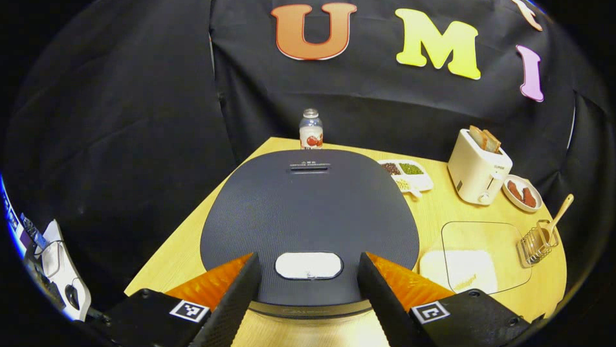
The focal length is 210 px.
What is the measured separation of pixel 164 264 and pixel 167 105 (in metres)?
0.67

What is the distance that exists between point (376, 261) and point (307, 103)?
2.305ft

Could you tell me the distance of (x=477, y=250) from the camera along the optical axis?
0.33 meters

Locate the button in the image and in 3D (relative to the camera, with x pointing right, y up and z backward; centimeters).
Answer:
(308, 265), at (0.0, -9.1, -16.3)

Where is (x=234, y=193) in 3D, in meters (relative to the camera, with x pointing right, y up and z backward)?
(-0.090, -0.027, -0.241)

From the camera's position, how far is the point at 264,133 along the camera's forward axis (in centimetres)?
87.9

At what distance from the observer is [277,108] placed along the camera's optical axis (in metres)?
0.78

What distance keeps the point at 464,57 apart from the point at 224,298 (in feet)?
2.75

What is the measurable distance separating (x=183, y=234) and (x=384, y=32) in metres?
0.88

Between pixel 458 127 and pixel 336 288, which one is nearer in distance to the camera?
pixel 336 288

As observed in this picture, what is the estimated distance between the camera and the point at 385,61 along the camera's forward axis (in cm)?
55.4

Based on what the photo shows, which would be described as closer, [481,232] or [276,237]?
[276,237]

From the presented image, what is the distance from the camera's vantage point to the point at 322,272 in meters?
0.16

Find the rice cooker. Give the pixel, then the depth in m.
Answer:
(309, 213), 0.214 m

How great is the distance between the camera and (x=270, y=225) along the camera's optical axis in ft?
0.67

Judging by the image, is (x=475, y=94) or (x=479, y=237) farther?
(x=475, y=94)

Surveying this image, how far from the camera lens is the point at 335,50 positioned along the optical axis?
582mm

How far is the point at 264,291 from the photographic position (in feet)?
0.47

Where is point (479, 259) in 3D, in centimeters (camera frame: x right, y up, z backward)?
(38.8, -22.2, -30.7)
